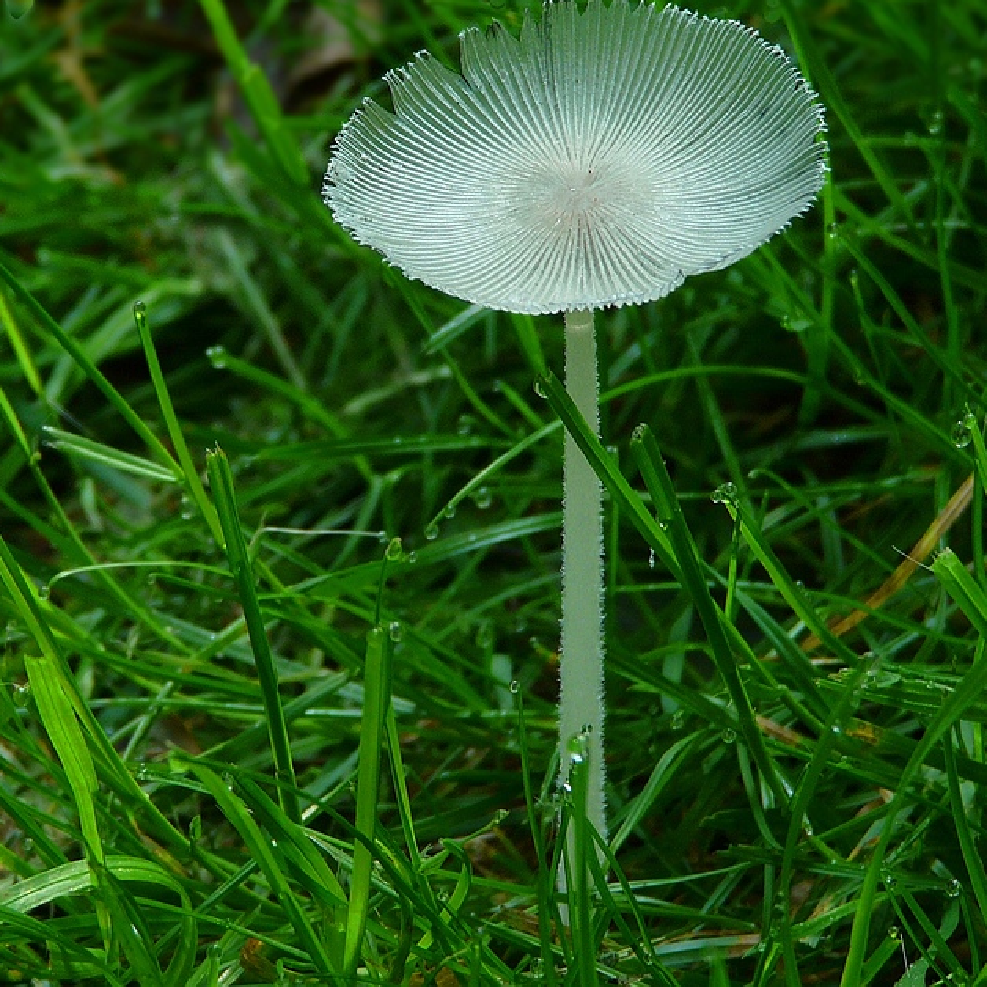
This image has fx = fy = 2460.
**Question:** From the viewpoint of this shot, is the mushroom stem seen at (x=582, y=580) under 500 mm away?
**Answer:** Yes.

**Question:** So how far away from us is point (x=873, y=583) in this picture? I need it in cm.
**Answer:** 23.8 cm.

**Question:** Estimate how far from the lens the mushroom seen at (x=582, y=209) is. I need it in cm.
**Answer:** 18.9 cm.

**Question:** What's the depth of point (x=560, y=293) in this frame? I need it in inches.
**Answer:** 7.2 in.

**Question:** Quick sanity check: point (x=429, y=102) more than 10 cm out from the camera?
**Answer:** Yes.

